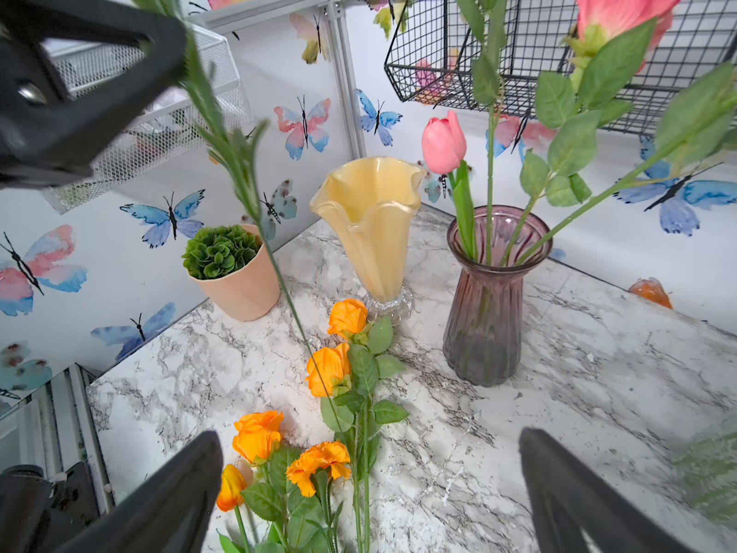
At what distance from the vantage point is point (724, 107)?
17.9 cm

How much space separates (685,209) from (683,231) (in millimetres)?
30

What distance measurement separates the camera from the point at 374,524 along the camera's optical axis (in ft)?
1.146

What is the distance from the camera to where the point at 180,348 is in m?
0.551

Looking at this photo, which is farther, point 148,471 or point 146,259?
point 146,259

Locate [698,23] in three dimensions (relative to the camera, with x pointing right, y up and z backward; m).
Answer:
(0.341, 0.244, -0.323)

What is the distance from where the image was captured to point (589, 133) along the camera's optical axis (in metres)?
0.248

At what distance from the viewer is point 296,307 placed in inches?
22.59

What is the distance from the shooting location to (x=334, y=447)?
0.358 metres

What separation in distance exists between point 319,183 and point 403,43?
335 mm

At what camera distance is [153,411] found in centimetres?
47.7

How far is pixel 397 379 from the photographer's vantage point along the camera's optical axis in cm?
45.8

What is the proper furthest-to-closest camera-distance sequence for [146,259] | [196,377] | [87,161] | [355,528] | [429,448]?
[146,259], [196,377], [429,448], [355,528], [87,161]

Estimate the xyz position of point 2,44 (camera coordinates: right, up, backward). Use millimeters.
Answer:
(-124, 73, -102)

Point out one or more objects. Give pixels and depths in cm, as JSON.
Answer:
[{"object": "purple vase", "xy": [488, 307], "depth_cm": 33.4}, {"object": "creamy yellow vase", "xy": [374, 225], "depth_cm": 35.9}]

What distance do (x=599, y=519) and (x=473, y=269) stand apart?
0.797ft

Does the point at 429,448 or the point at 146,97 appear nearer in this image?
the point at 146,97

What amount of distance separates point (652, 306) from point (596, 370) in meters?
0.151
